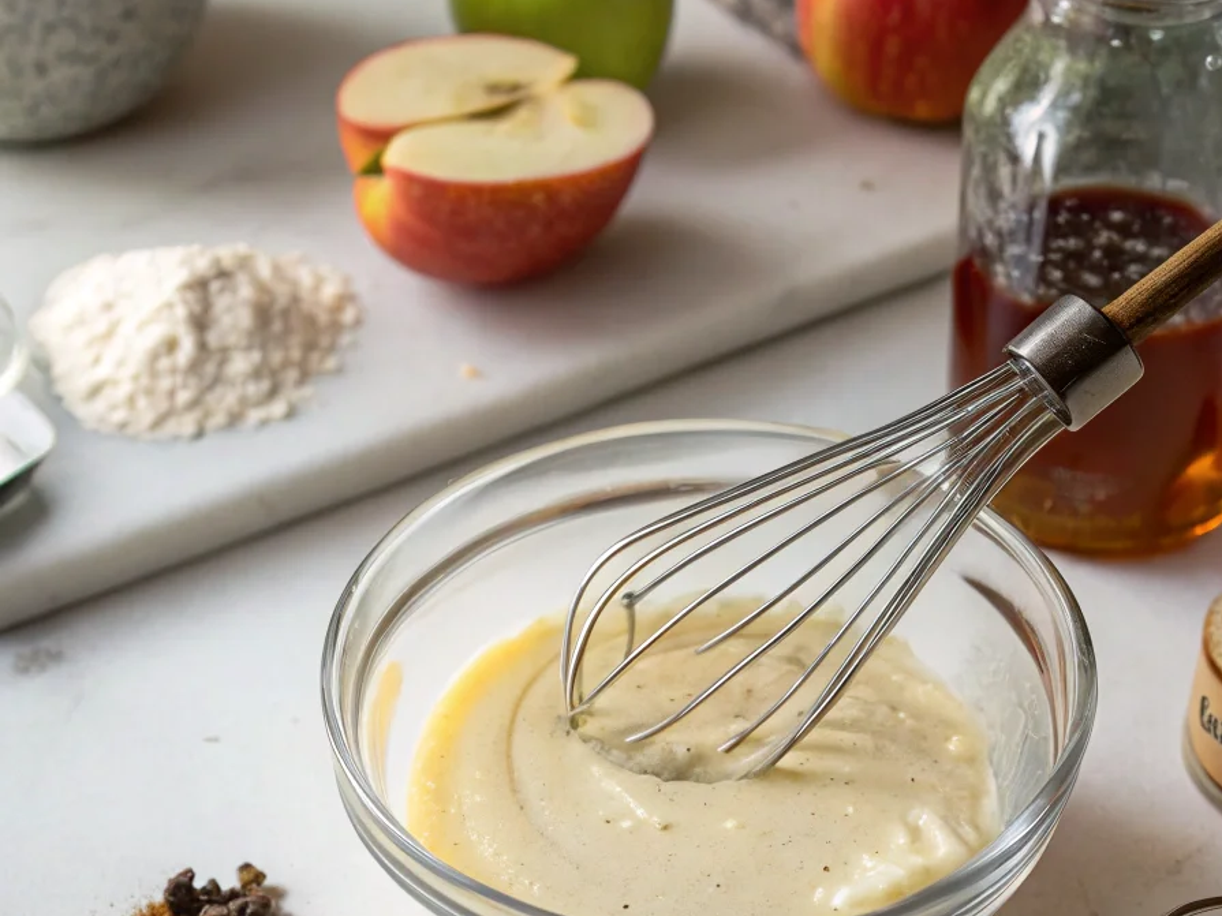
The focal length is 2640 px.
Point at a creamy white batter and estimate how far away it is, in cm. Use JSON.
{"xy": [681, 821], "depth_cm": 52.9}
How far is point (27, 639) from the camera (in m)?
0.635
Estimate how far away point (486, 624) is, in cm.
59.7
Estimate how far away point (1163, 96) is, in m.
0.603
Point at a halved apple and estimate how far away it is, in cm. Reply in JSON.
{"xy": [507, 182], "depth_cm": 68.4}
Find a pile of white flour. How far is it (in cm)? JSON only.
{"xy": [191, 336], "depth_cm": 67.8}
